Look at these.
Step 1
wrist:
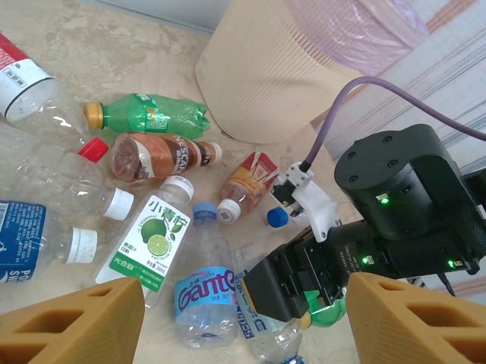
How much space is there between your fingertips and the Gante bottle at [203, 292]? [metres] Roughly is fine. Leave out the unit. 0.20
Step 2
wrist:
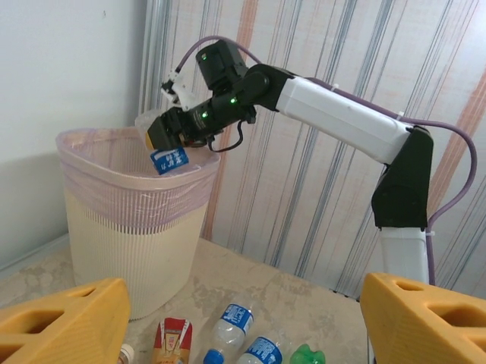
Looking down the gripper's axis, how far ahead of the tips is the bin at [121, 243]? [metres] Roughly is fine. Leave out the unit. 0.31
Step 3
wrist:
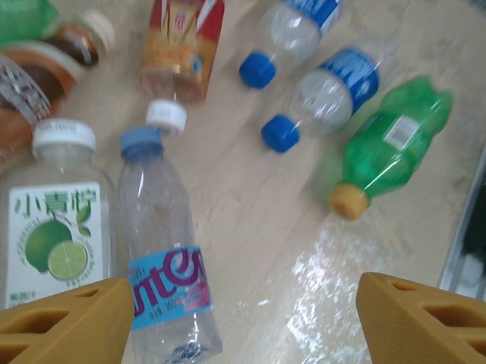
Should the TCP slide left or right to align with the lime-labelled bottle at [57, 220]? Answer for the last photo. left
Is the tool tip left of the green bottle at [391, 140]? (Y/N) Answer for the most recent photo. Y.
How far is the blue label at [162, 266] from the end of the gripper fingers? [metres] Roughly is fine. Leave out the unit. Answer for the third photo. 0.09
